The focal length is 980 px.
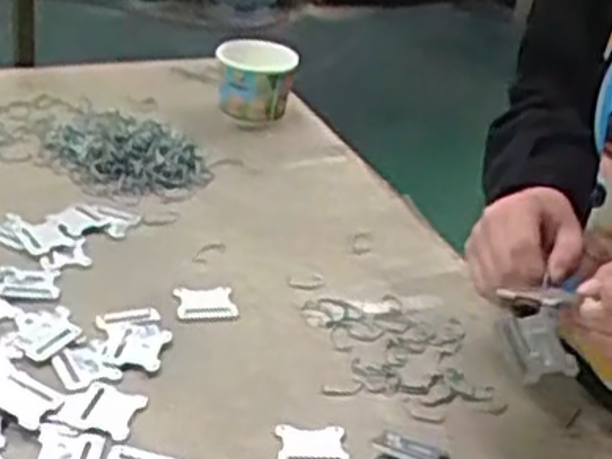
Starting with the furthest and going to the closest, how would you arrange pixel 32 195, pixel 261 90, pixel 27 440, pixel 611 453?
1. pixel 261 90
2. pixel 32 195
3. pixel 611 453
4. pixel 27 440

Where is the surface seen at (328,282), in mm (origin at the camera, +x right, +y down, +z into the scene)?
(20, 47, 882)

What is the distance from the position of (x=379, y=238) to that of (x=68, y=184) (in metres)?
0.319

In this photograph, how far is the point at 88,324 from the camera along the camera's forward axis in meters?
0.789

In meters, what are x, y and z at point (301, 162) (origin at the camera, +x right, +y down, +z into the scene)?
(-0.005, -0.073, 1.066)

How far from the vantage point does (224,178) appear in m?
1.035

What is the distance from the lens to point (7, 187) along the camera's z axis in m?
0.962

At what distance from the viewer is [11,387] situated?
2.281 ft

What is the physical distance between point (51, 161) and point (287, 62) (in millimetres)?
303

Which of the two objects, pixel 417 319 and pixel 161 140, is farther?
pixel 161 140

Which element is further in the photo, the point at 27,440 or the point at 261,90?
the point at 261,90

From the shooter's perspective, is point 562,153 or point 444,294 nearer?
point 562,153

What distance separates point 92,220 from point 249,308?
0.634 ft

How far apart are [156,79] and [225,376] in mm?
552

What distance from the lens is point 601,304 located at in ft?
1.925

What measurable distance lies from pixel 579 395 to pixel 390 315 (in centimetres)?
17.5

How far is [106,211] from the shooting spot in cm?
93.9

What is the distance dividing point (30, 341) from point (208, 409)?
157mm

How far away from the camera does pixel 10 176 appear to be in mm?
989

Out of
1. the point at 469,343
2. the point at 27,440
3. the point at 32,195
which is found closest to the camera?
the point at 27,440

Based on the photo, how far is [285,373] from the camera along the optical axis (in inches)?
30.04

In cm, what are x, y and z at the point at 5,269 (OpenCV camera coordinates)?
(-26.0, 3.5, 83.5)

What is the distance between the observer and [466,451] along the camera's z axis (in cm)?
72.2
